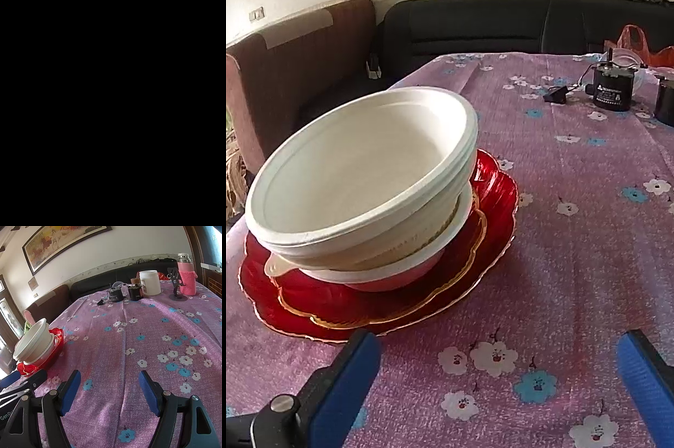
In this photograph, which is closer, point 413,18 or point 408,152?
point 408,152

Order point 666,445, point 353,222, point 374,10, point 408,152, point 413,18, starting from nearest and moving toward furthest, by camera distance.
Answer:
1. point 666,445
2. point 353,222
3. point 408,152
4. point 413,18
5. point 374,10

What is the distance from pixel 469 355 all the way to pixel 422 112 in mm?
164

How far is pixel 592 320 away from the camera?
188 mm

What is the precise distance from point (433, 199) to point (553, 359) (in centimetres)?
11.3

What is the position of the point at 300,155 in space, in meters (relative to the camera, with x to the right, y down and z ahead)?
(-0.111, -0.050, 0.227)

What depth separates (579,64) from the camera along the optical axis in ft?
1.87

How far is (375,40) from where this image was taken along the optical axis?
1550 mm

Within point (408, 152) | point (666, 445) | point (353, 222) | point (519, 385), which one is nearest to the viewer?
point (666, 445)

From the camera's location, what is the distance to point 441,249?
190 mm

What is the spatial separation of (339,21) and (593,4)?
1184mm

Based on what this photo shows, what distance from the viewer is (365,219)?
140mm

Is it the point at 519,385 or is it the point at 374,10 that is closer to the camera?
the point at 519,385

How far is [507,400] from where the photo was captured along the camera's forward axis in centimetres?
16.1

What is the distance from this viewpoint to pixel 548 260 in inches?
9.12

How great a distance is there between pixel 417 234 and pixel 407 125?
10.3 cm

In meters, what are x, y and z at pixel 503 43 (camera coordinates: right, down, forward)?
(0.214, -0.821, 1.347)

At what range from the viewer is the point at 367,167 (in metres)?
0.24

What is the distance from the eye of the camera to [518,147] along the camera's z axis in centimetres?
34.8

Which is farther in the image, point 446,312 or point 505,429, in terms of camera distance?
point 446,312

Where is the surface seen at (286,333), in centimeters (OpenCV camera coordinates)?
(-9.0, 5.7, 15.9)

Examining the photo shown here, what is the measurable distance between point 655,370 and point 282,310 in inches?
7.79

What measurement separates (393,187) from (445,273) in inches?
3.09
